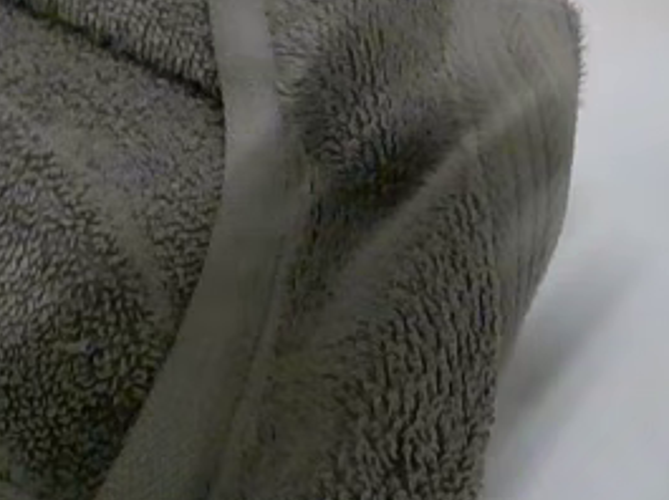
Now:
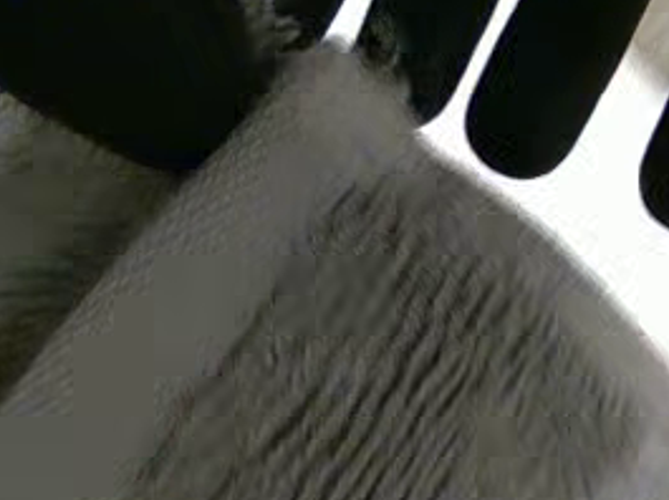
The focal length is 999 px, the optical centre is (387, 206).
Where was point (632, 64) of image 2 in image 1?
out of view
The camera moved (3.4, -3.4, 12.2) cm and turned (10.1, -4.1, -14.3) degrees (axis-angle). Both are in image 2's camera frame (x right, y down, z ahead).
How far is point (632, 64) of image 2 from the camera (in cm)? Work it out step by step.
Match in image 1: out of view, so can't triangulate
Estimated depth ≈ 57.9 cm
